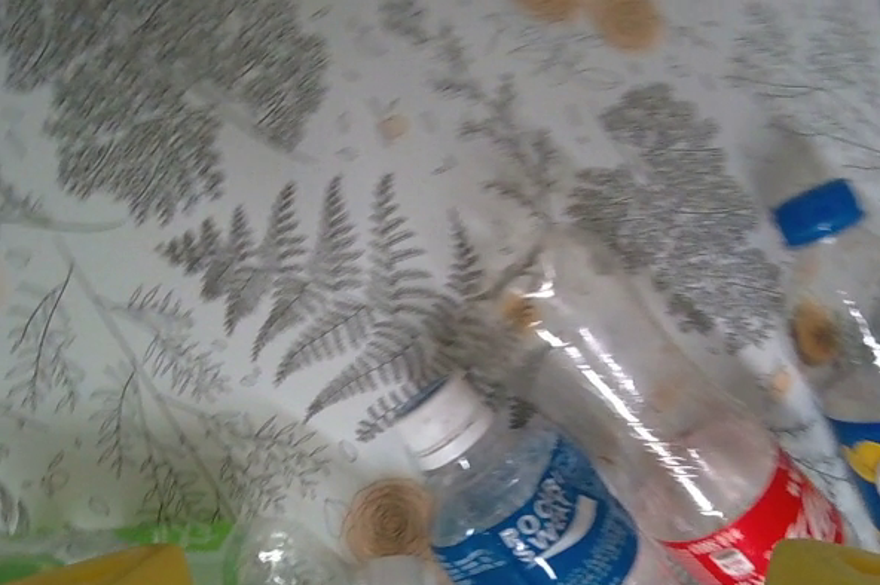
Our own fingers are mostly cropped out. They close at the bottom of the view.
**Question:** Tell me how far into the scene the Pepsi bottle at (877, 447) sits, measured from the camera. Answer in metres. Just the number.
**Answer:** 0.241

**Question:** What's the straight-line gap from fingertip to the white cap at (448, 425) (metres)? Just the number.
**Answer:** 0.099

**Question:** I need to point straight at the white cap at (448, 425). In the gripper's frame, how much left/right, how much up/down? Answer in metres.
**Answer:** left: 0.008 / down: 0.032

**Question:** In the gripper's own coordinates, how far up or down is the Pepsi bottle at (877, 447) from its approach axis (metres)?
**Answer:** down: 0.068

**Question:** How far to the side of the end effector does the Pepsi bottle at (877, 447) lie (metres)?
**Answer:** right: 0.171

